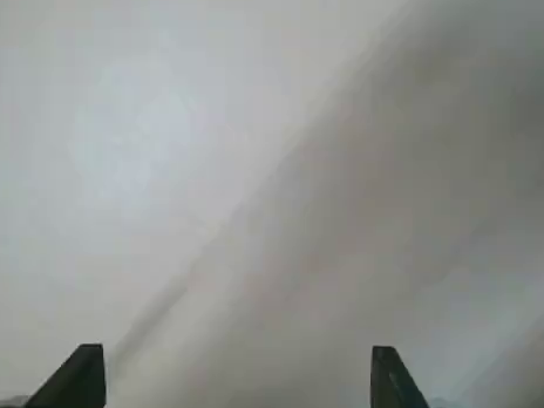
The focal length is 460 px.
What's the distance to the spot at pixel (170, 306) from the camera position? It's about 43.7 cm away.
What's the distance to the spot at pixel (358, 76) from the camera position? It's about 37.1 cm away.
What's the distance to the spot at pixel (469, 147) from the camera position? It's about 38.2 cm away.
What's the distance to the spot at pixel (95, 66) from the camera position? It's about 38.0 cm away.
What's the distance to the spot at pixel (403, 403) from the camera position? It's about 10.6 cm away.
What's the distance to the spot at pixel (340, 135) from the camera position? It's about 38.5 cm away.
